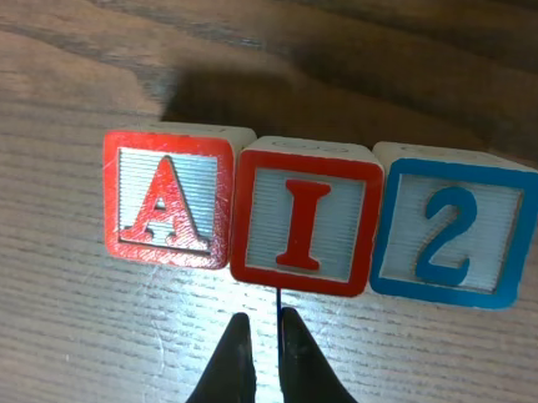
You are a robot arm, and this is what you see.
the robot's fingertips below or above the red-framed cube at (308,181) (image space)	below
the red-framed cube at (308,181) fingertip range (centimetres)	4.2
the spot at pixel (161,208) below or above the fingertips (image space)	above
